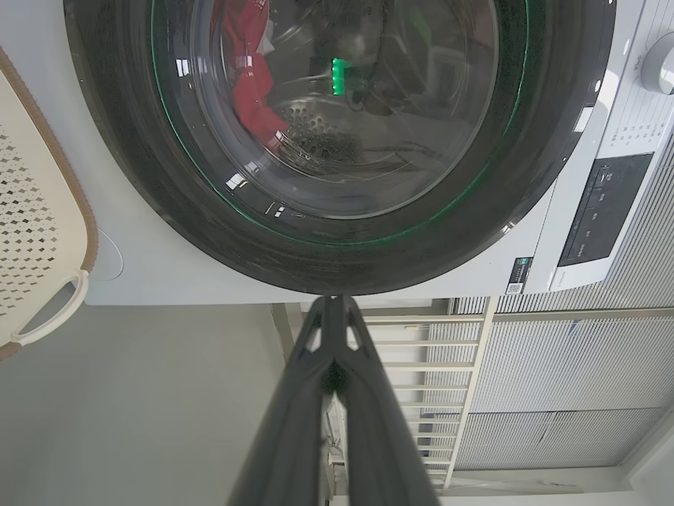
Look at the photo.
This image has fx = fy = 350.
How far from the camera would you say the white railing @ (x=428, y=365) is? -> Estimated at 66.1 in.
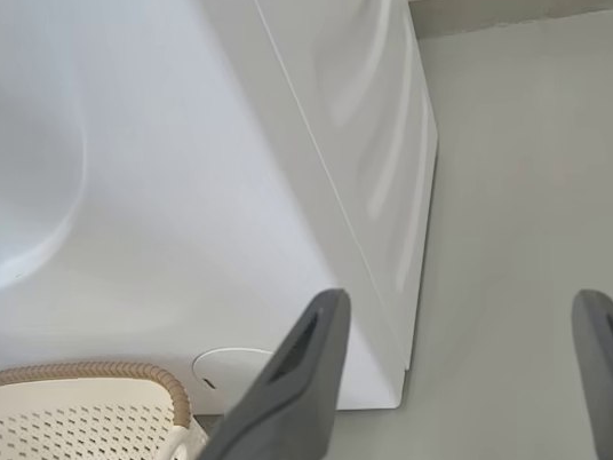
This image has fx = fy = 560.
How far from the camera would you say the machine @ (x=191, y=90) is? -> Estimated at 10.9 in.
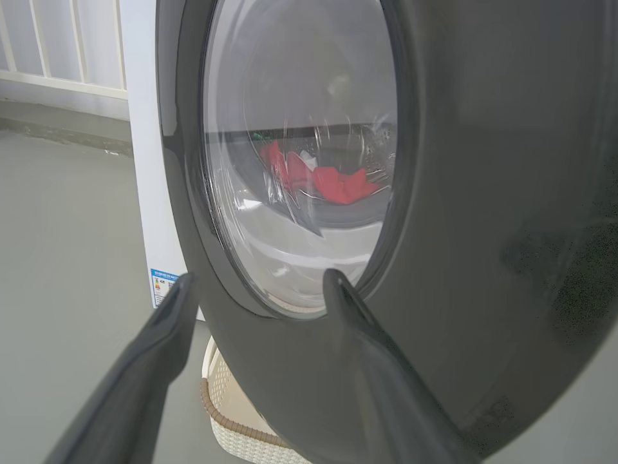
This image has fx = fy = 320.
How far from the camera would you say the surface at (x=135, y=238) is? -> Estimated at 29.7 in.
